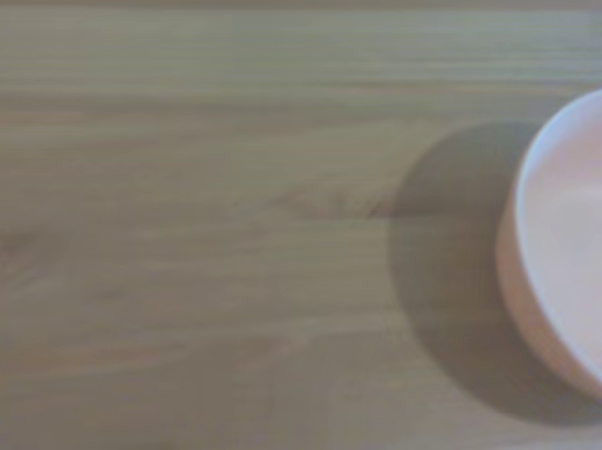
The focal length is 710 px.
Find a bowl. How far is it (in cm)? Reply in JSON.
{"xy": [560, 242], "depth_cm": 31.1}
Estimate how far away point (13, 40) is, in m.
0.322
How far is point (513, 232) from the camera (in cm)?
26.2
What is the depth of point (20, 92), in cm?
31.1
